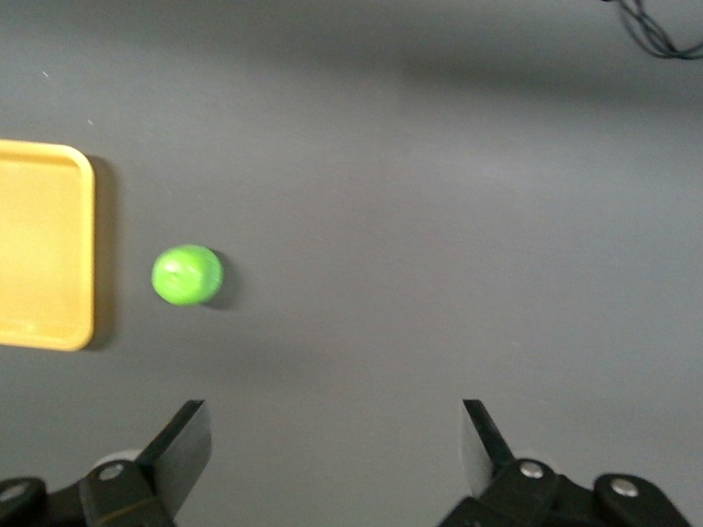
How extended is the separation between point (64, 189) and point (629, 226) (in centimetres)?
73.6

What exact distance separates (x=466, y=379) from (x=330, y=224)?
27.3 cm

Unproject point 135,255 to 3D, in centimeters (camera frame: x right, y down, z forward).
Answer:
(-29.5, -1.3, 57.0)

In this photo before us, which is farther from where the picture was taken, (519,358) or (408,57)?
(519,358)

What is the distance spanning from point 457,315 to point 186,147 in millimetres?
415

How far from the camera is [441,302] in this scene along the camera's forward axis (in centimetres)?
55.5

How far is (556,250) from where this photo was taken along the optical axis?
1.766 ft

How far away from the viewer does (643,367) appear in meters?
0.551

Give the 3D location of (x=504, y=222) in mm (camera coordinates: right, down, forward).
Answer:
(190, -54, 537)

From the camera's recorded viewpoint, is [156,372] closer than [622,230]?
No

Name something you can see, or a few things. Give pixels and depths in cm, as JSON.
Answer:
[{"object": "apple", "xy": [186, 273], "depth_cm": 49.7}, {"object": "tray", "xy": [37, 248], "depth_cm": 57.4}]

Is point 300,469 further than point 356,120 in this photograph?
Yes

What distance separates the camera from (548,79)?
51.3cm

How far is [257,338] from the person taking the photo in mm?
575

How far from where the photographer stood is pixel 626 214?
528 mm

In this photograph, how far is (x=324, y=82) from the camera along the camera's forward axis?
1.733 feet

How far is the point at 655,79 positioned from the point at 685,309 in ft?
0.946

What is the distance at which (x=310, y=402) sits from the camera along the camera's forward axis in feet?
1.909
